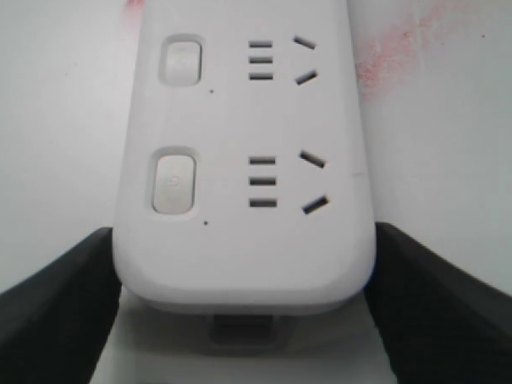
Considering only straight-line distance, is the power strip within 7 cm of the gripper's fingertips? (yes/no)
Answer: yes
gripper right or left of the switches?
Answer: right
